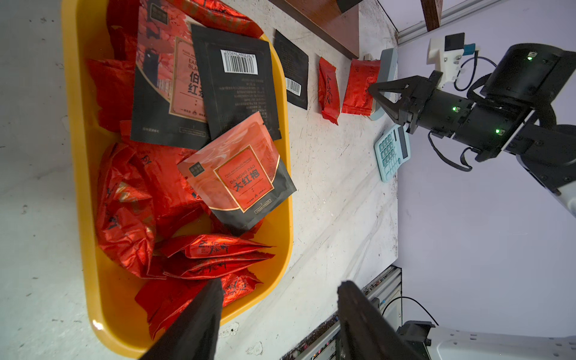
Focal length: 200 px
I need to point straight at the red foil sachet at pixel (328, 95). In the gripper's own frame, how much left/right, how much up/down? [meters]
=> right: 0.079, up: 0.048
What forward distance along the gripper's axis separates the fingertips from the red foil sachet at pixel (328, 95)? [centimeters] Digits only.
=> 31.2
